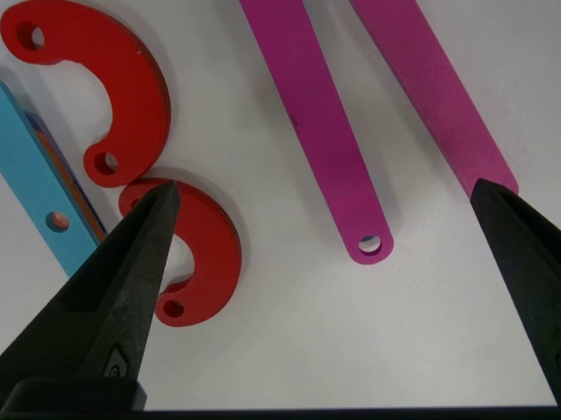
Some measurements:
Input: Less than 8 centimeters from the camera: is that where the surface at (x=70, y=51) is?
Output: No.
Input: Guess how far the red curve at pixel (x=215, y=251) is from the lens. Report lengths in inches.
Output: Approx. 6.5 inches.
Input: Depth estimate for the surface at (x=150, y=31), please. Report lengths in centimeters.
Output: Approx. 14.2 centimeters.
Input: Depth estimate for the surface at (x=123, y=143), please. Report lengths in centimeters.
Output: Approx. 15.1 centimeters.
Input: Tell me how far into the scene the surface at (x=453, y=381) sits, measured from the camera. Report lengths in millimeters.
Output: Approx. 192 millimeters.
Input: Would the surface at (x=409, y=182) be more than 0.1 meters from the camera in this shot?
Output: Yes.
